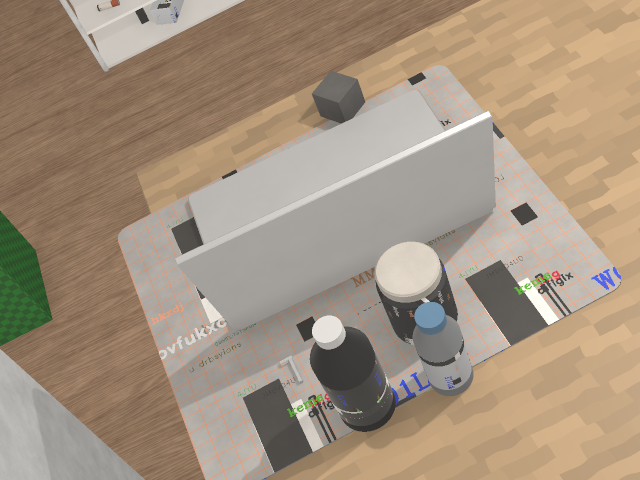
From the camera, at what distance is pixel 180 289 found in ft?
3.903

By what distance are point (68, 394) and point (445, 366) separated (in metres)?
1.588

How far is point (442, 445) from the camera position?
0.975 metres

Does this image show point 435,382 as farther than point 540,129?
No

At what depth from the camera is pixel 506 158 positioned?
1168 mm

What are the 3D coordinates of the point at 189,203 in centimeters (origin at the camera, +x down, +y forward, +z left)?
(-4.9, 125.8, 17.5)

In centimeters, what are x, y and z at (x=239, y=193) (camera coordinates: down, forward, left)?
(-6.2, 124.1, 10.7)

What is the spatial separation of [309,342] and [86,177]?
1834 mm

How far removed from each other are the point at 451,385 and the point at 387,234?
0.619 ft

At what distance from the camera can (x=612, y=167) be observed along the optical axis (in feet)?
3.671

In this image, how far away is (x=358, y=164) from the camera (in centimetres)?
121.3

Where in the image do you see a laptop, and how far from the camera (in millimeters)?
[339,212], 972 millimeters

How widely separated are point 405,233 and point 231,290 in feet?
0.697

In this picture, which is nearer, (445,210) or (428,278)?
(428,278)

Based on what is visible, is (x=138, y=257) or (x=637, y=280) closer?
(x=637, y=280)

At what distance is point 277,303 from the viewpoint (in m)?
1.105

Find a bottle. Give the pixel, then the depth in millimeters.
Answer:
(442, 350), 929 millimeters

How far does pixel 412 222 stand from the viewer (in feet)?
3.488

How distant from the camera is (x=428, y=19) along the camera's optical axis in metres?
2.759
